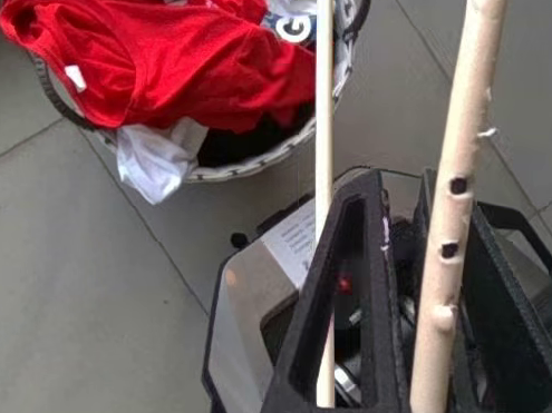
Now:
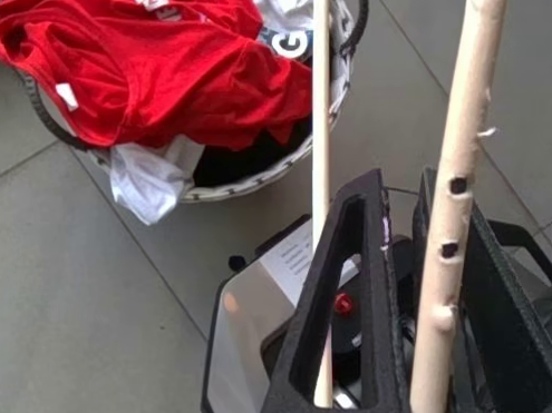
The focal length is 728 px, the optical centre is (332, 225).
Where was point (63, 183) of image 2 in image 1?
[69, 158]
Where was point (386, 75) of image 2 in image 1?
[388, 59]
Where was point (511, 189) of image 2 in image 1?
[508, 171]
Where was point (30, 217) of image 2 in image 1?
[37, 192]
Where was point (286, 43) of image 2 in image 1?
[289, 28]
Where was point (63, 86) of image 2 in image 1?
[71, 68]
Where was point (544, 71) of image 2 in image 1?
[545, 56]
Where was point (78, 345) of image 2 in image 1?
[83, 317]
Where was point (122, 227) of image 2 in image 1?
[126, 203]
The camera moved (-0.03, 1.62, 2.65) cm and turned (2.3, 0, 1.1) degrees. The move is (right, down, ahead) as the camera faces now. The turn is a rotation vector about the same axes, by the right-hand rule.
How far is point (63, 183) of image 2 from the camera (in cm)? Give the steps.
In image 1: (69, 158)
Lens distortion: small
Corrected for the turn = (69, 158) rotated by (-2.3, 0, -1.1) degrees = (69, 192)
Shift in y = 192 - 183 = 9 px, too small to triangulate
Depth by eye ≈ 115.9 cm
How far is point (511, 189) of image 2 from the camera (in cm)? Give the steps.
In image 1: (508, 171)
Lens distortion: small
Corrected for the turn = (508, 171) rotated by (-2.3, 0, -1.1) degrees = (507, 197)
Shift in y = 197 - 189 = 8 px, too small to triangulate
Depth by eye ≈ 136.0 cm
